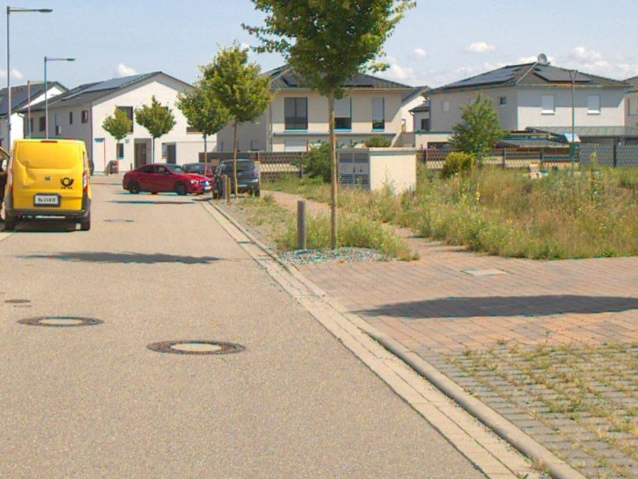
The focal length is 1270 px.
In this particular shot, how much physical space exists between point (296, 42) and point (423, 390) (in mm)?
12166

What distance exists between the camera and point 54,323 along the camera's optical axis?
12.3m

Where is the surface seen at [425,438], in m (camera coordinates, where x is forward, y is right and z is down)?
(7.26, 0.58, 1.05)

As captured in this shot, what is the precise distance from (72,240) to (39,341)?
14390mm

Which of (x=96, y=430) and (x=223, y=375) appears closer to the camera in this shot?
(x=96, y=430)

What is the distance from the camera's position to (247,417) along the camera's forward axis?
26.0 feet

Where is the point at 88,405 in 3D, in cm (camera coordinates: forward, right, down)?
(813, -147, 102)

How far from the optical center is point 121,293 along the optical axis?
15.3 metres

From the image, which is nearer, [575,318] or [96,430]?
[96,430]

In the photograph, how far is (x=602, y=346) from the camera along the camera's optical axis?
34.8 feet

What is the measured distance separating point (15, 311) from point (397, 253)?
8.72m

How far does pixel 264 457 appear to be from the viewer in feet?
22.5

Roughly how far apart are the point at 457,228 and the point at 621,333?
12031mm

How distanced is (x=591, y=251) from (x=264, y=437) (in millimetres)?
13109

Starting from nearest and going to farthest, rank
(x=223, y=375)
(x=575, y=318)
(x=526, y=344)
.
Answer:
1. (x=223, y=375)
2. (x=526, y=344)
3. (x=575, y=318)

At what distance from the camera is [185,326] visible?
12219mm

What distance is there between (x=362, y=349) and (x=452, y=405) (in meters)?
2.55

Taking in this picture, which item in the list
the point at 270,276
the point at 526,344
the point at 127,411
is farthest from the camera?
the point at 270,276

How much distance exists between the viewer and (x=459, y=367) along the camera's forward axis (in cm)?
986

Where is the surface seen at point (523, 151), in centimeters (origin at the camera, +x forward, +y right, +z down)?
(7537, 1177, -490)

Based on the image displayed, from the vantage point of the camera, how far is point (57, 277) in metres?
17.3

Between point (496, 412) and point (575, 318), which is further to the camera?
point (575, 318)

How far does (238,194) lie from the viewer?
152 feet
